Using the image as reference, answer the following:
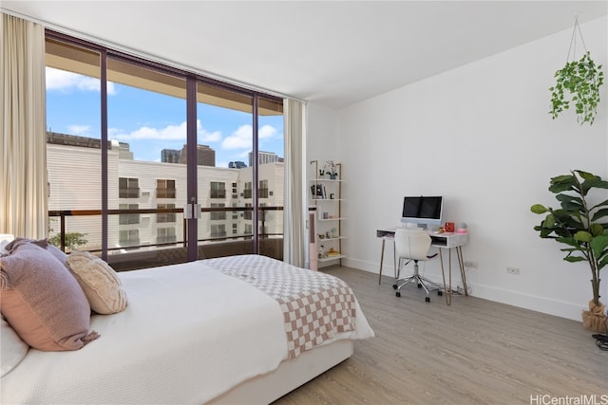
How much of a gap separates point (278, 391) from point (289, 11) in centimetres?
289

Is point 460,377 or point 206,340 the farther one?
point 460,377

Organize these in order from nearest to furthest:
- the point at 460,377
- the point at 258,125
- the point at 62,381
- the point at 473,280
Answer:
the point at 62,381 < the point at 460,377 < the point at 473,280 < the point at 258,125

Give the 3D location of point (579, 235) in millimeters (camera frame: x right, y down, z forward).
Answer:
(2304, 278, 2416)

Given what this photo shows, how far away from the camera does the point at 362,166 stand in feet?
15.9

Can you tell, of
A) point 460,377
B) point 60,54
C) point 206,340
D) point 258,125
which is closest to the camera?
point 206,340

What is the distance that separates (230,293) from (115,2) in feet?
8.37

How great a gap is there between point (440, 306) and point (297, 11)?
3277mm

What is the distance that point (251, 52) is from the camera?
3.22 metres

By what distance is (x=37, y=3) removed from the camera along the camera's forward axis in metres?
2.39

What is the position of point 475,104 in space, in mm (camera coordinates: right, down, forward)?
(2085, -1190, 3520)

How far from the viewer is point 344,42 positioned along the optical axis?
9.91ft

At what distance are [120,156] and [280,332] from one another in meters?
2.81

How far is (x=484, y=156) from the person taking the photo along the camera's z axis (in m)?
3.45

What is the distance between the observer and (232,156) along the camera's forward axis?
410cm

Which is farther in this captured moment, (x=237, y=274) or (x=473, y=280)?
(x=473, y=280)

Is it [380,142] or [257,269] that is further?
[380,142]

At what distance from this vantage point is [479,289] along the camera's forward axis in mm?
3471

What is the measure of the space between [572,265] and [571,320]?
529 mm

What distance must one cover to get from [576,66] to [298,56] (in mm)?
2631

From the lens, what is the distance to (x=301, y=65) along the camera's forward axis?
3.54 meters

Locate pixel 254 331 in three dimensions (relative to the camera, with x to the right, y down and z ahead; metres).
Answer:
(-0.26, 0.67, 1.51)

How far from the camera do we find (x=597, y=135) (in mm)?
2705
